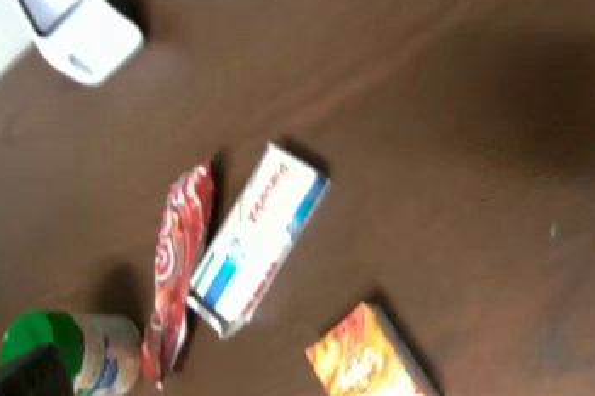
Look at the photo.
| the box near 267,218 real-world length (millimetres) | 129 |
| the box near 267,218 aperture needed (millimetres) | 51 |
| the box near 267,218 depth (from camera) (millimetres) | 378 |
